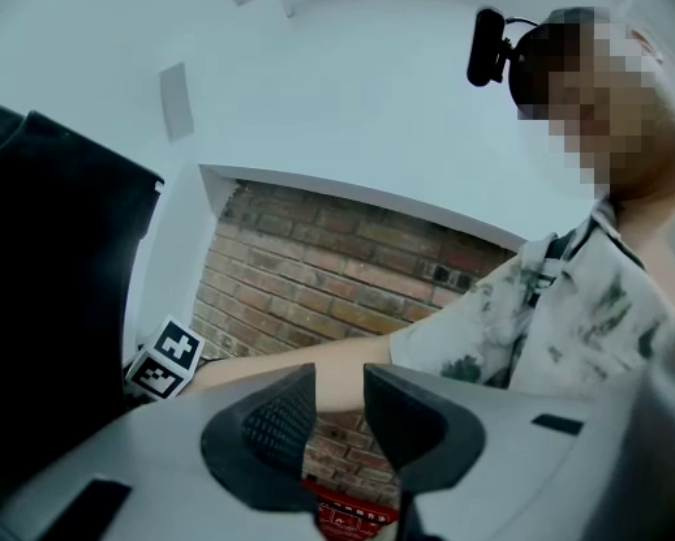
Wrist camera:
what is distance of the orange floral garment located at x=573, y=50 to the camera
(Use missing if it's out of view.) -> missing
Find a brick wall and give the pixel. (Use missing if it's out of view.) -> x=313, y=270
